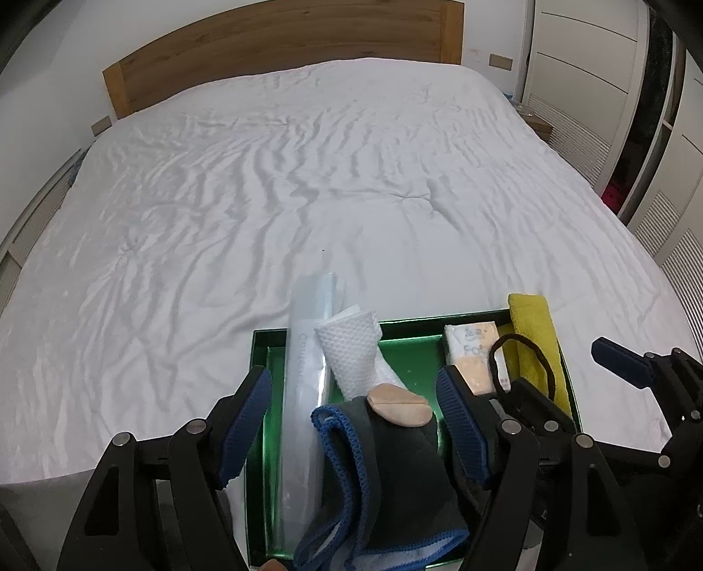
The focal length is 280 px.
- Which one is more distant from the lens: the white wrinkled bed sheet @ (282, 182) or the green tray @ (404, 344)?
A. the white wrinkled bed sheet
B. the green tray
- A.
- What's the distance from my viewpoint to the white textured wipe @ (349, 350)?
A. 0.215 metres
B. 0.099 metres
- A.
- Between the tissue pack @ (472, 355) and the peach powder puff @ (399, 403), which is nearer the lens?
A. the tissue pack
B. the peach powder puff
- B.
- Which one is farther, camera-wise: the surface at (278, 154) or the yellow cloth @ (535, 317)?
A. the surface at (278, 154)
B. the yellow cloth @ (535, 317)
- A.
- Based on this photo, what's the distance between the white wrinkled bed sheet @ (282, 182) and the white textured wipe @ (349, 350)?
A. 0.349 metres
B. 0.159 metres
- A.
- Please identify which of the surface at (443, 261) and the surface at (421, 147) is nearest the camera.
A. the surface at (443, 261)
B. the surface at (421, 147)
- A.
